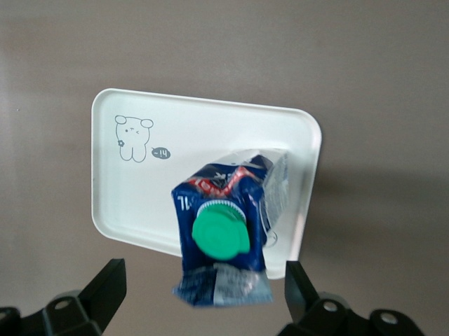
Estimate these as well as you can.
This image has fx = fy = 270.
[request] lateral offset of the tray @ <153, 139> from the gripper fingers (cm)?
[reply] Left by 9 cm.
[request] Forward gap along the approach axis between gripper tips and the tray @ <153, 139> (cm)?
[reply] 22 cm.
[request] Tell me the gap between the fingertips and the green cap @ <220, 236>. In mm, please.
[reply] 24 mm.
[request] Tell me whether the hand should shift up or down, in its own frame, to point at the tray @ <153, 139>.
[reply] Up.
